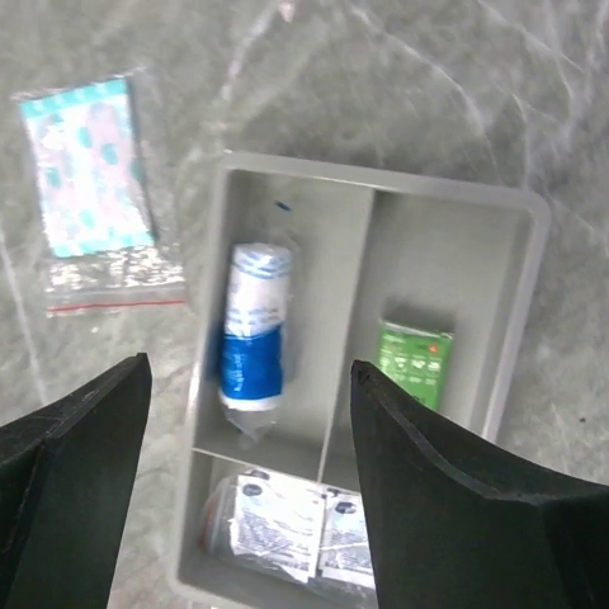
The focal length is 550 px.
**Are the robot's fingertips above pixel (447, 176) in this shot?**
No

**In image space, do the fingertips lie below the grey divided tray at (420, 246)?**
Yes

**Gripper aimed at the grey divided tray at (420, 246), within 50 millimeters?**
No

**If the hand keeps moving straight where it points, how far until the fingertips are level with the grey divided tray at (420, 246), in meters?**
0.110 meters

